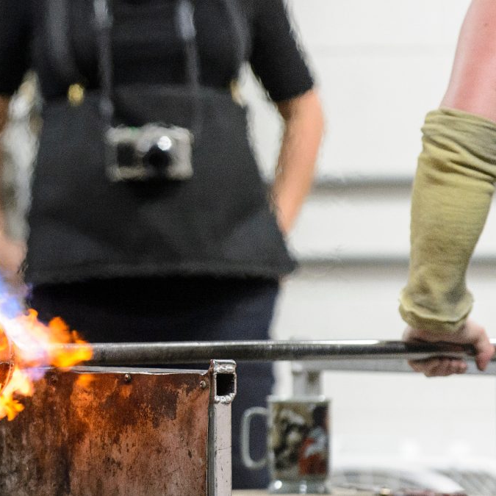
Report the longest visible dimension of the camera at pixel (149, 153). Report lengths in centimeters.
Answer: close to 12.9 centimeters
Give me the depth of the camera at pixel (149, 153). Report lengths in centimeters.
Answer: Around 198.3 centimeters.
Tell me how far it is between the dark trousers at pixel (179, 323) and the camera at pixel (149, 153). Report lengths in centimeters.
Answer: Somewhere around 26.2 centimeters.
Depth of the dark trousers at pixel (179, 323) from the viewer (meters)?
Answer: It's about 2.025 meters away.
